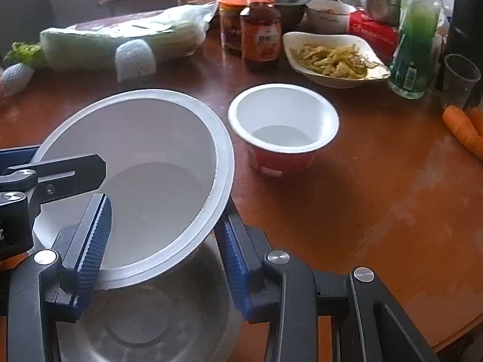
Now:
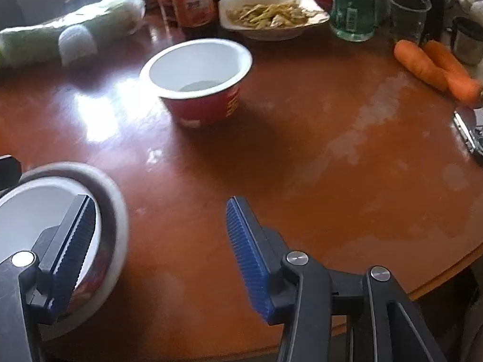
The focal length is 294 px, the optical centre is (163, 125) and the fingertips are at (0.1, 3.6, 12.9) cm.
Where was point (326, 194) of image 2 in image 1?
[389, 255]
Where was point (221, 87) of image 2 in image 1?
[315, 146]
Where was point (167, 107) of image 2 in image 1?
[248, 151]
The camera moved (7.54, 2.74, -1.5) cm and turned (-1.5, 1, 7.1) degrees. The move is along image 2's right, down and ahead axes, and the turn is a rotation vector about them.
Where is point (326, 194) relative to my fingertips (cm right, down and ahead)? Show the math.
In image 1: (389, 255)
Lens distortion: too large to triangulate
Depth by eye ≈ 19.6 cm
Right of the camera ≈ 12.6 cm
Down from the camera ≈ 5.4 cm
From the fingertips = (right, down, depth) − fingertips = (12.6, 5.4, 19.6) − (0.1, 3.6, 12.9) = (12.5, 1.8, 6.7) cm
Would closing now pinch that exact spot? no
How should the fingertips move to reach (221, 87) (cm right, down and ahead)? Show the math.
In image 1: (315, 146)
Lens distortion: too large to triangulate
Depth by eye ≈ 24.0 cm
Right of the camera = (x − centre x) × depth / focal length = (221 − 163) × 24.0 / 294 = 4.7 cm
Down from the camera = (y − centre y) × depth / focal length = (87 − 125) × 24.0 / 294 = -3.1 cm
From the fingertips = (right, down, depth) − fingertips = (4.7, -3.1, 24.0) − (0.1, 3.6, 12.9) = (4.6, -6.7, 11.1) cm
Would closing now pinch that exact spot? no
